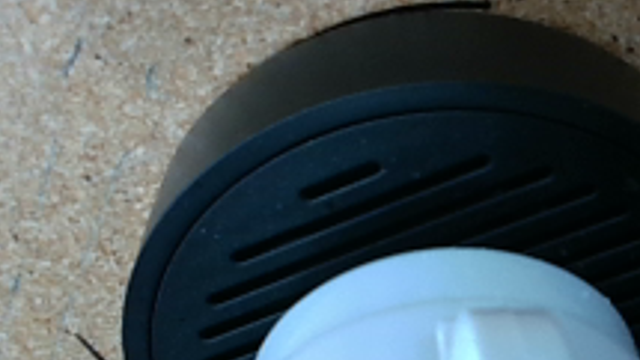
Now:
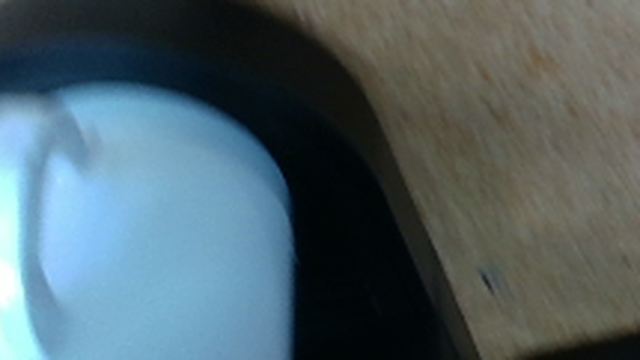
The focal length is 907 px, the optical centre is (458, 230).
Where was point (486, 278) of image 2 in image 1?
out of view
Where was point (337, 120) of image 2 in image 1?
out of view
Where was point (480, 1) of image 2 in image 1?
out of view
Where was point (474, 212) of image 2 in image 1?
out of view
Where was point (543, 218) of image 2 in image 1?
out of view
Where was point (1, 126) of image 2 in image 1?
moved
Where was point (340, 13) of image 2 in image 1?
out of view
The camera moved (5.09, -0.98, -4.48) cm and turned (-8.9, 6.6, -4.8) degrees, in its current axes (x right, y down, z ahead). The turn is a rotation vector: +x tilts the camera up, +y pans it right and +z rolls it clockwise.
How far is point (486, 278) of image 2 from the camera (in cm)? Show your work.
In image 1: out of view, so can't triangulate
Depth ≈ 28.1 cm
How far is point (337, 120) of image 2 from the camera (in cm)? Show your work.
In image 1: out of view, so can't triangulate
Depth ≈ 20.0 cm
